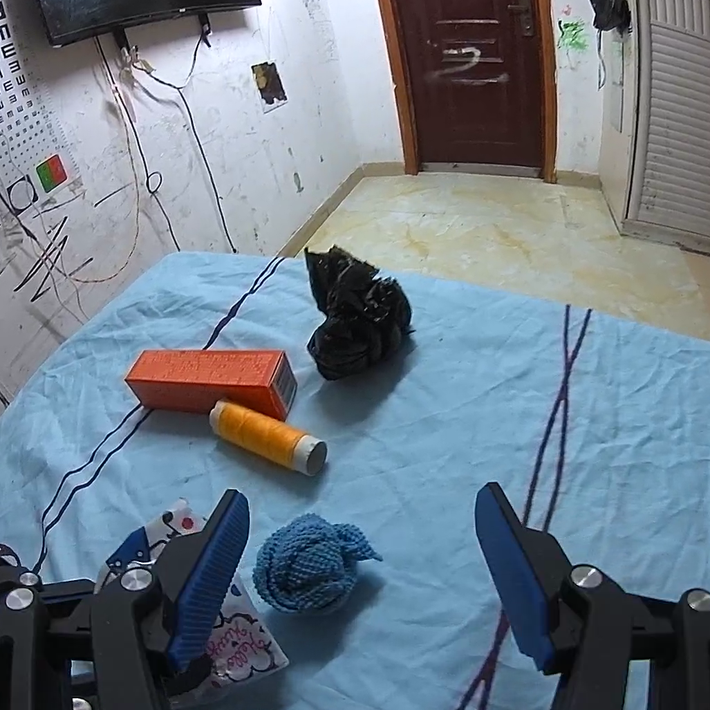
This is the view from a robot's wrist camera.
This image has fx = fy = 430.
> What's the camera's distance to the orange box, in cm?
19.8 cm.
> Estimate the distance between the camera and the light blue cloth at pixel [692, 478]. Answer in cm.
13.9 cm.
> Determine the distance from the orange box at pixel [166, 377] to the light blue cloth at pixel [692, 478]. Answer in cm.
25.2 cm.
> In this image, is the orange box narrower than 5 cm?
Yes.
